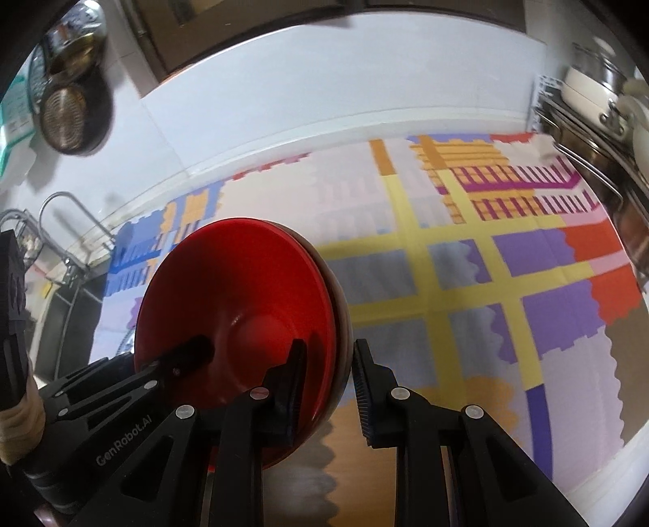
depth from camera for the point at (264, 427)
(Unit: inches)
Approx. 2.6 in.
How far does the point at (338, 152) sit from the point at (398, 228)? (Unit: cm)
Approx. 19.4 cm.
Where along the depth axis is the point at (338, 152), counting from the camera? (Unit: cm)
Approx. 38.4 cm.
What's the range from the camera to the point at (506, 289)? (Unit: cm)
Approx. 21.5 cm.
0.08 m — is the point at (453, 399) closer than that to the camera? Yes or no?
No.
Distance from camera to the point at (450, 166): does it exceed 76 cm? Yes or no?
No.
